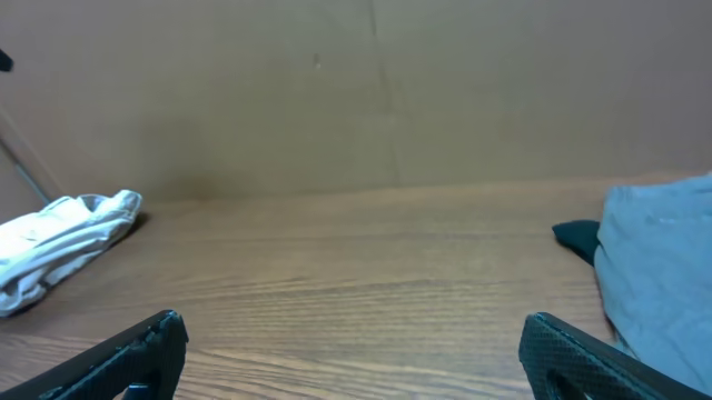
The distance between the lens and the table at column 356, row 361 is 336 mm.
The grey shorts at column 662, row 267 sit 318 mm from the camera.
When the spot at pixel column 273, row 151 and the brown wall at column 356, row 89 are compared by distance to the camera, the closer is the brown wall at column 356, row 89.
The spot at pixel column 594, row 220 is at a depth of 458 mm.
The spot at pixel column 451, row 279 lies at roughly 412 mm from the camera.
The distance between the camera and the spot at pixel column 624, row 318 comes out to 293 mm.
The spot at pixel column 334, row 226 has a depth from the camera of 571 mm.
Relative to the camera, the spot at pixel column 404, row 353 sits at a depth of 334 mm.
